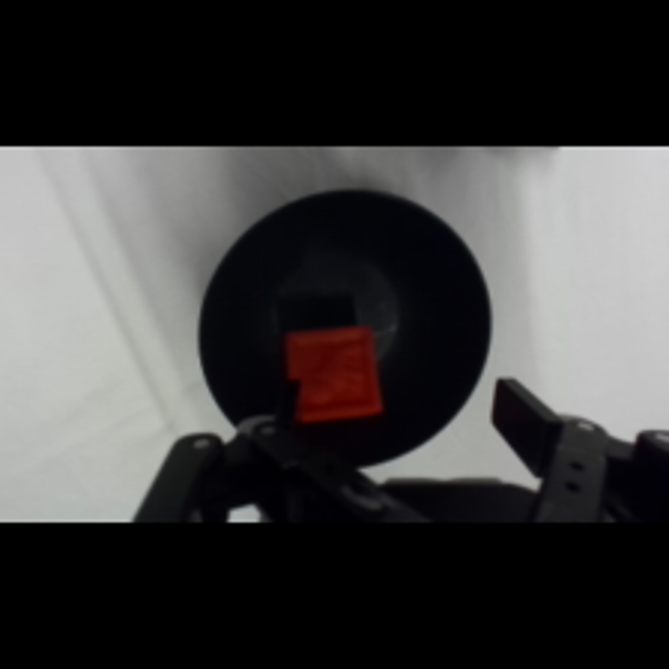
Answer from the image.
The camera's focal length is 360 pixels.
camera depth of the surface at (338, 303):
26 cm
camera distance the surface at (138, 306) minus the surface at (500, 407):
11 cm
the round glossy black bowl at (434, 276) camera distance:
23 cm
